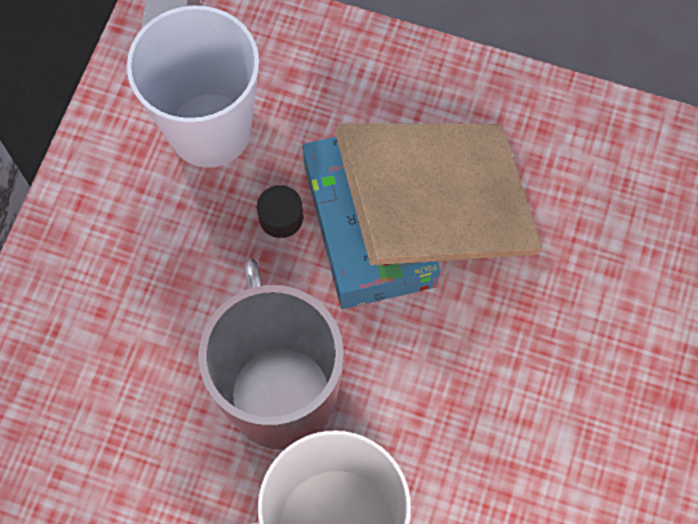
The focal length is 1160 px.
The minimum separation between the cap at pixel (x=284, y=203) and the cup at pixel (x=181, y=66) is 4.1 centimetres.
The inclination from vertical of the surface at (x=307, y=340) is 4 deg.
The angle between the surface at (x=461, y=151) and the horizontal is 26 deg.
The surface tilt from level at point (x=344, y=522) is 0 deg.
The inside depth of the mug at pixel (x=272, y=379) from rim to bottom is 10.8 centimetres.
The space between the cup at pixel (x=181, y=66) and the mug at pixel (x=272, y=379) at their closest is 9.7 centimetres.
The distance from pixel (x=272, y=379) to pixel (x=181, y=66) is 24.4 centimetres.
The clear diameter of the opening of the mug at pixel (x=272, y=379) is 8.0 centimetres.
